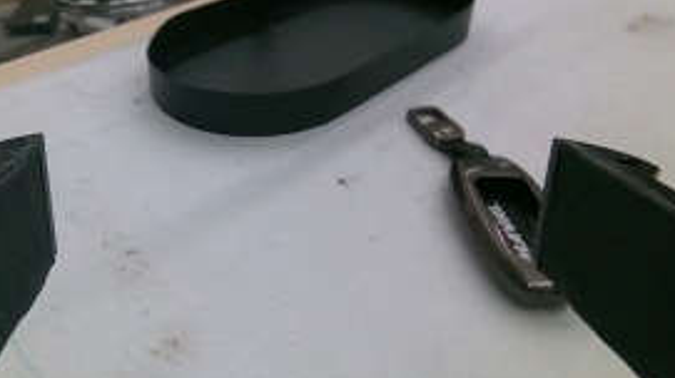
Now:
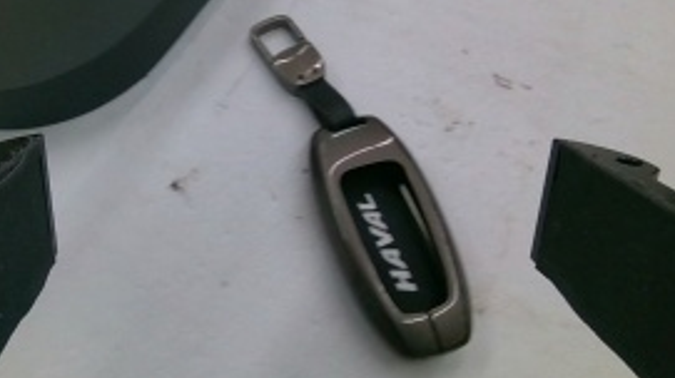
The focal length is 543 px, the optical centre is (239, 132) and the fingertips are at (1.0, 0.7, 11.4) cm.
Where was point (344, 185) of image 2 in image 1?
[478, 186]
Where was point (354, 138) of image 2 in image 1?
[489, 162]
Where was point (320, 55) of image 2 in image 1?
[461, 127]
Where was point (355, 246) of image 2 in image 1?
[484, 223]
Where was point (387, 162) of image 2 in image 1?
[514, 179]
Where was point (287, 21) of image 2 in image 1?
[437, 109]
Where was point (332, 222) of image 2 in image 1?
[465, 212]
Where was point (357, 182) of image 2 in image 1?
[488, 193]
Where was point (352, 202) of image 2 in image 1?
[483, 200]
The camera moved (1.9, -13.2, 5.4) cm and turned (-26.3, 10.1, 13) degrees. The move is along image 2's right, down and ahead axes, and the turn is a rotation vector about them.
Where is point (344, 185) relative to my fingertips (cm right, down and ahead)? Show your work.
In image 1: (478, 186)
Lens distortion: small
With the camera's turn undone = (478, 186) rotated by (26.3, -10.1, -13) degrees = (362, -114)
Shift in y = -114 - 185 = -299 px
Pixels from centre = -114 - 132 = -246 px
Depth = (focal length * move down - pixels from centre * move ahead) / shift = (543 * (-13.2) - (-246) * 5.4) / (-299) = (-7167.6 - (-1328.4)) / (-299) = -5839.2 / (-299) = 19.5 cm
Right of the camera = (x - centre x) * depth / focal length = (344 - 239) * 19.5 / 543 = 3.8 cm
Down from the camera = (y - centre y) * depth / focal length = (185 - 132) * 19.5 / 543 = 1.9 cm
From the fingertips = (right, down, depth) - fingertips = (3.8, 1.9, 19.5) - (1.0, 0.7, 11.4) = (2.8, 1.2, 8.1) cm
Is that point where the fingertips would close? no
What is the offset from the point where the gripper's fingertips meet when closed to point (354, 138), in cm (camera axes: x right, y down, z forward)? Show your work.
In image 1: (489, 162)
Lens distortion: small
With the camera's turn undone = (489, 162) rotated by (26.3, -10.1, -13) degrees = (371, -143)
Shift in y = -143 - 138 = -281 px
Pixels from centre = -143 - 132 = -275 px
Depth = (focal length * move down - pixels from centre * move ahead) / shift = (543 * (-13.2) - (-275) * 5.4) / (-281) = (-7167.6 - (-1485)) / (-281) = -5682.6 / (-281) = 20.2 cm
Right of the camera = (x - centre x) * depth / focal length = (354 - 239) * 20.2 / 543 = 4.3 cm
Down from the camera = (y - centre y) * depth / focal length = (138 - 132) * 20.2 / 543 = 0.2 cm
From the fingertips = (right, down, depth) - fingertips = (4.3, 0.2, 20.2) - (1.0, 0.7, 11.4) = (3.3, -0.5, 8.8) cm
Is that point where the fingertips would close? no
